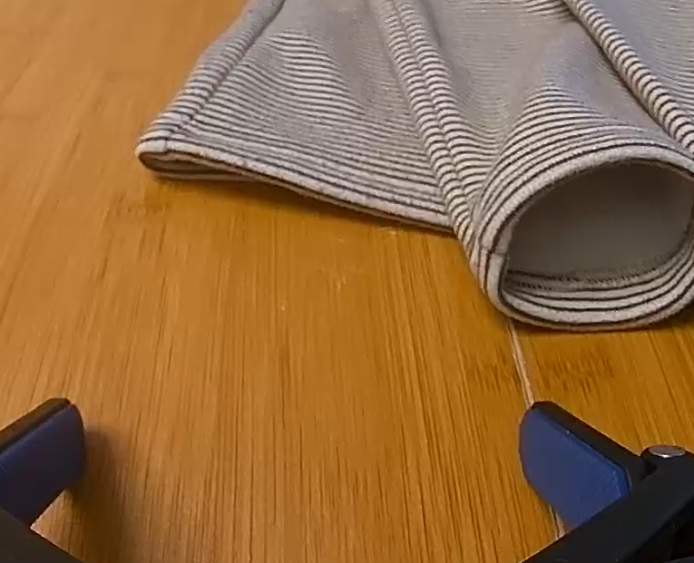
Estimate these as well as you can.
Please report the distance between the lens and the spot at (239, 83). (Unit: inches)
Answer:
The camera is 9.5 in from the spot at (239, 83).
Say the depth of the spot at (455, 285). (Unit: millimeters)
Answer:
Somewhere near 199 mm.
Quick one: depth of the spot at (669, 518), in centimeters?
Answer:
About 7.7 cm from the camera.
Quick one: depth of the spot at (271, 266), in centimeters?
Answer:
Estimated at 20.0 cm.
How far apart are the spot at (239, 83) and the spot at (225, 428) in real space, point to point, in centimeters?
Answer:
Straight line: 13.5 cm.
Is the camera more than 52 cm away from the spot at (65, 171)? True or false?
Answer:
False
